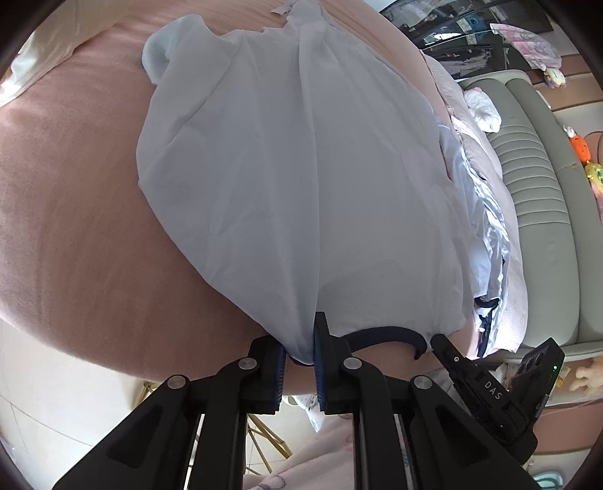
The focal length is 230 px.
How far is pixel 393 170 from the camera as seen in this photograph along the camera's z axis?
192 mm

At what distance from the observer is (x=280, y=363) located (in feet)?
0.262

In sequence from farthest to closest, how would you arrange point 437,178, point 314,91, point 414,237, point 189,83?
point 437,178, point 414,237, point 314,91, point 189,83

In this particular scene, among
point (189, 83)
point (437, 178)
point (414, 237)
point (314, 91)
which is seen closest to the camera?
point (189, 83)

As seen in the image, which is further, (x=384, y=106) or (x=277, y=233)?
(x=384, y=106)

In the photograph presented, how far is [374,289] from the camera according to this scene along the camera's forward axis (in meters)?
0.154

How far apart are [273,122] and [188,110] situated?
5.0 centimetres

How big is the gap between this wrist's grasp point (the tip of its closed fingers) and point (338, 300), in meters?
0.027

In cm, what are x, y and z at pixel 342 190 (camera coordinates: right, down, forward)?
(2.9, -4.5, 14.9)

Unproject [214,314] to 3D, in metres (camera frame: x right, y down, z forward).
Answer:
(-0.041, 0.029, 0.107)

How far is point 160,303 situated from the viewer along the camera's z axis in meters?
0.096

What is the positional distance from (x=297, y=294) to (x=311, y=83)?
161 millimetres

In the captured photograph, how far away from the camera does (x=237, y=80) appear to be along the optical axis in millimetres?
97

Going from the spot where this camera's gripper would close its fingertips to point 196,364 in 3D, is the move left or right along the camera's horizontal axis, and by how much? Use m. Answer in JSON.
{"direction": "left", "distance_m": 0.051}

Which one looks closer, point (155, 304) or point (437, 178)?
point (155, 304)

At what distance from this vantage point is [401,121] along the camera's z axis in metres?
0.241

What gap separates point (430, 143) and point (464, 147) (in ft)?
1.352

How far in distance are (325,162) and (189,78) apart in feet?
0.324

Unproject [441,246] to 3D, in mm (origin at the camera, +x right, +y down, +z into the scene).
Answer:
(153, -11, 215)

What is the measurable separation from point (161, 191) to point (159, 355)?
77mm

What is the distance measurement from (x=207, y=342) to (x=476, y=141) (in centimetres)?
91.5

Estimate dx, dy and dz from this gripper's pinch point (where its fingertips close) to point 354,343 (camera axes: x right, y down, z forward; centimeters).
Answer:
(3.7, 2.1, 1.0)

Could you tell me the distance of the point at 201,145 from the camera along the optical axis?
3.48 inches

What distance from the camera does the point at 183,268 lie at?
0.103 metres

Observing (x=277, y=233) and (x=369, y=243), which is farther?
(x=369, y=243)

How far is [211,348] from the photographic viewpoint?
105mm

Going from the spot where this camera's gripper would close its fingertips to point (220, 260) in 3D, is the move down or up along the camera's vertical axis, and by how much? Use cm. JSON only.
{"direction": "up", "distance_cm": 3.3}
